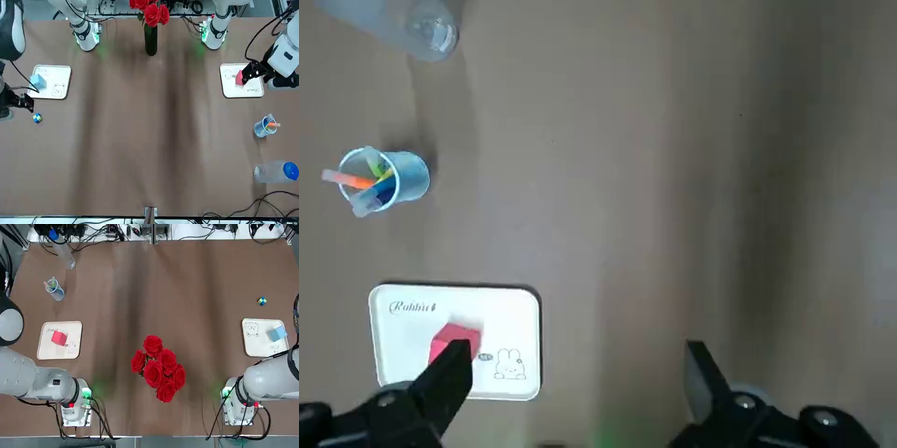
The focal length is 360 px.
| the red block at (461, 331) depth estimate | 0.640 meters |
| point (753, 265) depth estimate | 0.619 meters |
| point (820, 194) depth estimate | 0.592 meters |
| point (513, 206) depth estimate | 0.611 meters |
